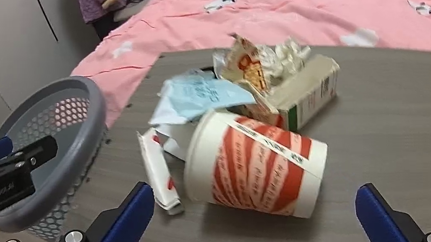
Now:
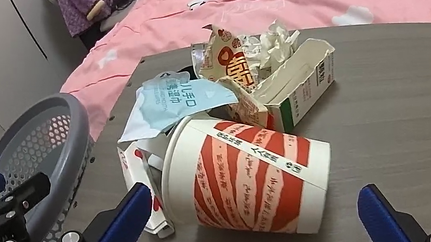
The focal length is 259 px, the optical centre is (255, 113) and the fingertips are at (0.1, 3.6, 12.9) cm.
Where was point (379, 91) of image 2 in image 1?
[375, 107]
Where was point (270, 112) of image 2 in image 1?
[280, 114]
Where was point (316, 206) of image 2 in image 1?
[312, 193]
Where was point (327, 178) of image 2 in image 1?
[323, 171]
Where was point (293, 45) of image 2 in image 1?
[303, 59]
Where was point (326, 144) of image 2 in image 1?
[324, 145]
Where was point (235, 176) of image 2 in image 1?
[249, 161]
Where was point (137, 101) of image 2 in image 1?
[166, 92]
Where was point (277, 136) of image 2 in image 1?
[285, 133]
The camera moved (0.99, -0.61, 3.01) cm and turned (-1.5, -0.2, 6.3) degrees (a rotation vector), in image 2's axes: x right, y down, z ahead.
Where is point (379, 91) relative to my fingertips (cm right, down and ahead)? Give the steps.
Match in image 1: (375, 107)
Lens distortion: too large to triangulate
Depth by eye ≈ 21.1 cm
Right of the camera ≈ 11.0 cm
Down from the camera ≈ -2.0 cm
Offset = (right, down, depth) - fingertips = (11.0, -2.0, 21.1) - (0.1, 3.6, 12.9) = (10.9, -5.6, 8.2) cm
Would closing now pinch that exact spot? no
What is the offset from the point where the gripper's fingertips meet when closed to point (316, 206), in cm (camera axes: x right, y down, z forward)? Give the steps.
Match in image 1: (312, 193)
Lens distortion: too large to triangulate
Depth by eye ≈ 11.5 cm
Right of the camera ≈ 2.9 cm
Down from the camera ≈ 4.4 cm
Offset = (right, down, depth) - fingertips = (2.9, 4.4, 11.5) - (0.1, 3.6, 12.9) = (2.8, 0.8, -1.4) cm
Would closing now pinch that exact spot? maybe
